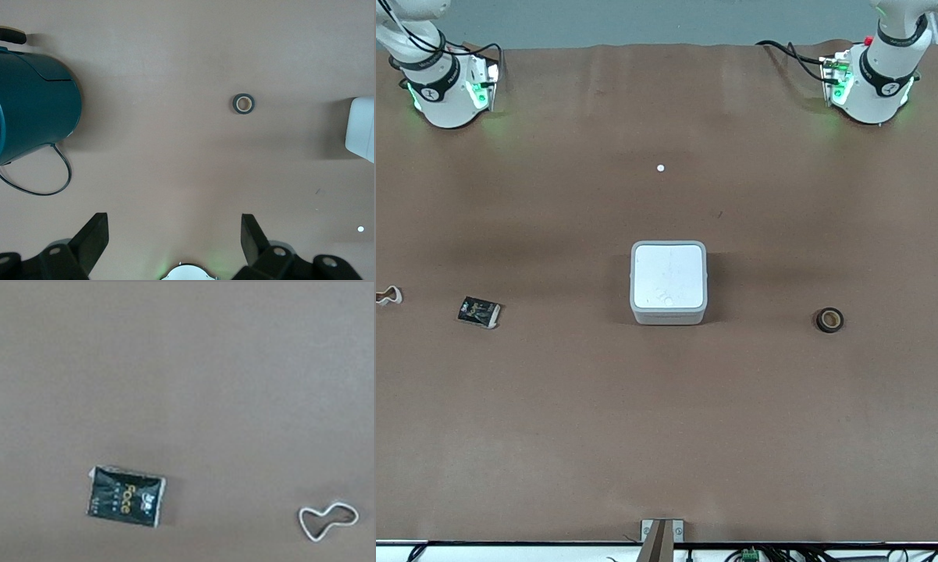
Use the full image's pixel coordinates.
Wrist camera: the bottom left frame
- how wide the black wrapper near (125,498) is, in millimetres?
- 54 millimetres
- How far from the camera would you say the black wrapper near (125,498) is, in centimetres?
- 65.1 centimetres
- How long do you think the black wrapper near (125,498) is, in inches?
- 3.0 inches
